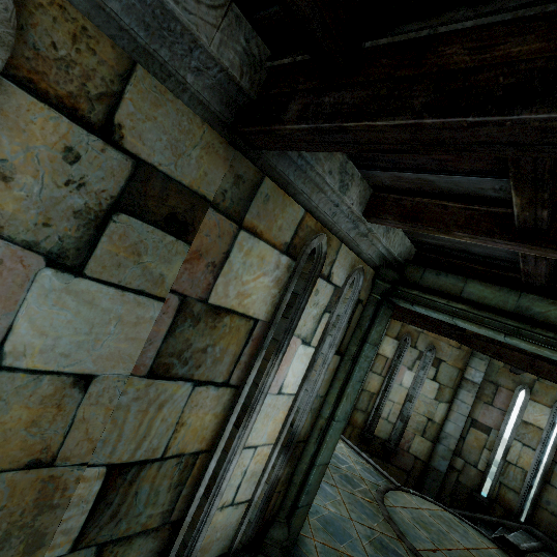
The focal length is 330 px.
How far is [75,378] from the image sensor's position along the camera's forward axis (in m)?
1.94

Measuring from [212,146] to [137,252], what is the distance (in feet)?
2.80

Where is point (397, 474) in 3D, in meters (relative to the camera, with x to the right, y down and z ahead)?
(3.80, 6.32, 11.23)

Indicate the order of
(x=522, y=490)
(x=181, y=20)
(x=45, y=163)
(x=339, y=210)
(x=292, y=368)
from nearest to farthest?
(x=45, y=163), (x=181, y=20), (x=339, y=210), (x=292, y=368), (x=522, y=490)

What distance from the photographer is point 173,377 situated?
97.3 inches

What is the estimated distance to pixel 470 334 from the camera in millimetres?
6557

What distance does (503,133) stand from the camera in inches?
49.1

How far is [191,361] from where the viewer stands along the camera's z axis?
2.55 meters

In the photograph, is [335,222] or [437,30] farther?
[335,222]

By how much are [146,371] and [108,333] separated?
43 cm

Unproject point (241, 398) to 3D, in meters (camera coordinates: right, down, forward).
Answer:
(-0.34, 1.09, 3.06)

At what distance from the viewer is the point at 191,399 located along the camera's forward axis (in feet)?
8.75

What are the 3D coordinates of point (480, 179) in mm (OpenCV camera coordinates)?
(1480, -732, 2490)

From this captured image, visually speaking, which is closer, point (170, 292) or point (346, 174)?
point (170, 292)

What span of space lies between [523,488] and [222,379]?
11.3m

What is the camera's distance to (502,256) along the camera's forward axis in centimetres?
369

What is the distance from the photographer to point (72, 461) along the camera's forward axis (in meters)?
2.08

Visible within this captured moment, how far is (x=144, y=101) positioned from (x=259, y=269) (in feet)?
4.91

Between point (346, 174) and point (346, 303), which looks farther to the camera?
point (346, 303)

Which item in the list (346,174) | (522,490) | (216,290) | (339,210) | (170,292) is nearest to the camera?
(170,292)

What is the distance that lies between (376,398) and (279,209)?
33.2 ft

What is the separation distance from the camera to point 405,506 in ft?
24.9

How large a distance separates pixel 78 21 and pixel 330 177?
6.57 ft
